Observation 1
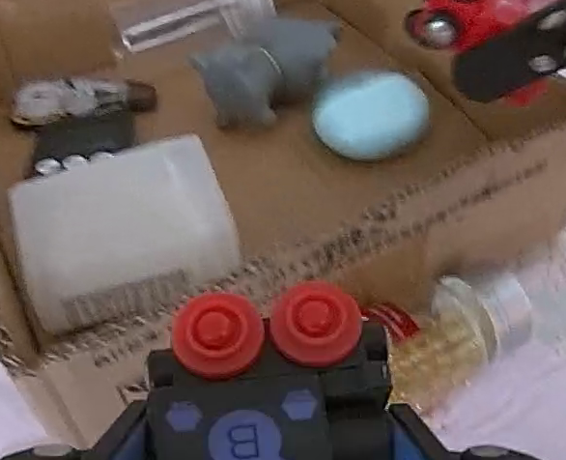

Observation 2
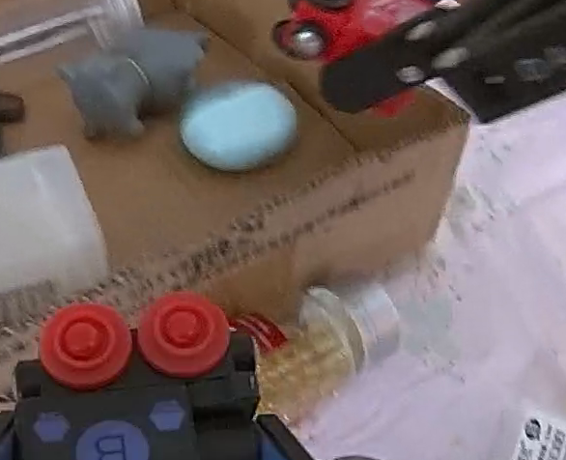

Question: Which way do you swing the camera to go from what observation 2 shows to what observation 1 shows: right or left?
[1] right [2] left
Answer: 2

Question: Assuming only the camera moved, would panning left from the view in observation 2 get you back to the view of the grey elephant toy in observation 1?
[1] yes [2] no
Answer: 1

